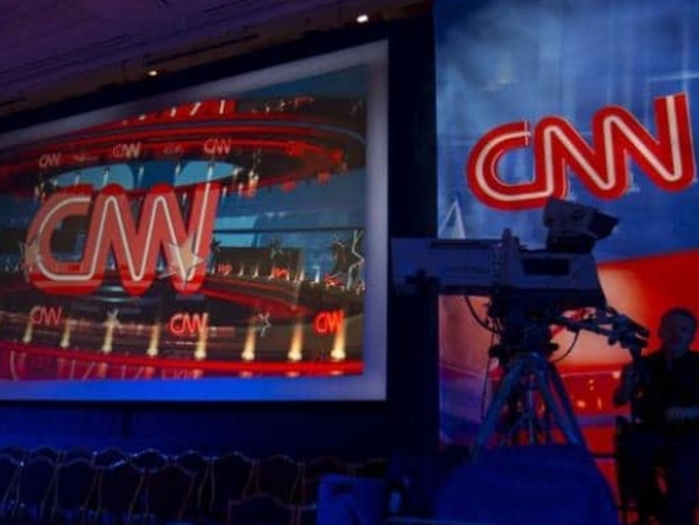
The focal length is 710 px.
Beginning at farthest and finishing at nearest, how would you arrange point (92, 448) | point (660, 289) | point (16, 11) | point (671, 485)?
point (16, 11)
point (92, 448)
point (660, 289)
point (671, 485)

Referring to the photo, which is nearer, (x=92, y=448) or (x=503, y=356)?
(x=503, y=356)

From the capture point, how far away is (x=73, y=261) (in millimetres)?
5577

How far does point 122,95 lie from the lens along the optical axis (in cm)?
618

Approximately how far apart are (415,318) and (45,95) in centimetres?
441

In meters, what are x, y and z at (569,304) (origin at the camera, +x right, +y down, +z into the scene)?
(0.76, 0.15, 2.49)

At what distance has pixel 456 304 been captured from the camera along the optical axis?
14.0 feet

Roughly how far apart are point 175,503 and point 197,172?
2382 mm

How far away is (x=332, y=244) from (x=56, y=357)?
2.41 m

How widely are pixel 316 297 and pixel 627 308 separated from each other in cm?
187

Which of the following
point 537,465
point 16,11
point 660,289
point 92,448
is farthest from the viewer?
point 16,11

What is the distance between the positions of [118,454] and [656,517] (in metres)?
3.45

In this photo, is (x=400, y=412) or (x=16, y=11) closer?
(x=400, y=412)

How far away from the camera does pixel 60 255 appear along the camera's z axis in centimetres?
565

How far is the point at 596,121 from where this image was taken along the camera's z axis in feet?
13.8

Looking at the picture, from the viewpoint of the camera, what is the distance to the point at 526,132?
4326 millimetres

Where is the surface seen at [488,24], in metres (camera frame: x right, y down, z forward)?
(0.89, -1.53, 4.61)

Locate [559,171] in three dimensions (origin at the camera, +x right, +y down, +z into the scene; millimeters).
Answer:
(1227, -531, 4195)

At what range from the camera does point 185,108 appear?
18.5 ft

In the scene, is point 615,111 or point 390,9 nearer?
point 615,111

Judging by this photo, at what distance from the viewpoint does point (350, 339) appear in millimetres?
4483

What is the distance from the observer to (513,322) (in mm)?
2538

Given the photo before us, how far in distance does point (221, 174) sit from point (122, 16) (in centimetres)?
164
